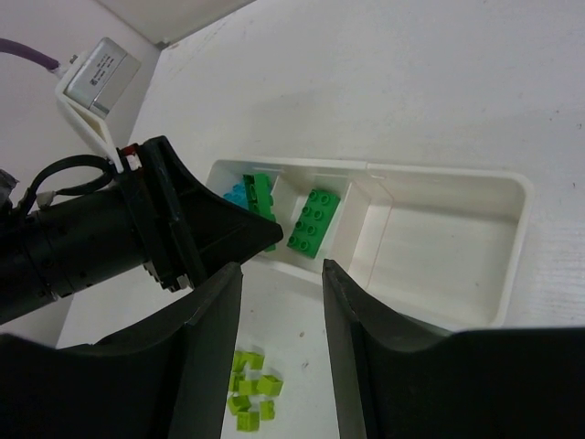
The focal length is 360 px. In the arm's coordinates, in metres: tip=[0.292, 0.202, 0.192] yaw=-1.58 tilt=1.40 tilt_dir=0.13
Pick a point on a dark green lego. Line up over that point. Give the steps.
Dark green lego: at (312, 226)
Going straight down, the gripper lands at: (426, 330)
Error right in the picture ≈ -0.083 m
Error up in the picture ≈ 0.102 m
Picture right, in the arm's axes = (cos(yaw), sin(yaw)) = (cos(-1.58), sin(-1.58)) = (-0.009, -1.000)
Picture up, in the arm's axes = (-sin(yaw), cos(yaw)) = (1.000, -0.009)
Move = error right * picture right + error up * picture up = -0.083 * (-0.009, -1.000) + 0.102 * (1.000, -0.009) = (0.103, 0.082) m
New position = tip + move = (0.292, 0.202) + (0.103, 0.082) = (0.395, 0.284) m
Distance to move = sqrt(0.103^2 + 0.082^2) = 0.132 m
Lined up already (within 0.02 m)? 0.132 >= 0.02, so no
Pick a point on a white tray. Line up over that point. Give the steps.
White tray: at (430, 238)
Going straight down, the gripper lands at: (426, 330)
Error right in the picture ≈ 0.017 m
Error up in the picture ≈ 0.069 m
Picture right, in the arm's axes = (cos(yaw), sin(yaw)) = (cos(-1.58), sin(-1.58)) = (-0.009, -1.000)
Picture up, in the arm's axes = (-sin(yaw), cos(yaw)) = (1.000, -0.009)
Move = error right * picture right + error up * picture up = 0.017 * (-0.009, -1.000) + 0.069 * (1.000, -0.009) = (0.069, -0.018) m
New position = tip + move = (0.292, 0.202) + (0.069, -0.018) = (0.361, 0.184) m
Distance to move = sqrt(0.069^2 + (-0.018)^2) = 0.071 m
Lined up already (within 0.02 m)? 0.071 >= 0.02, so no
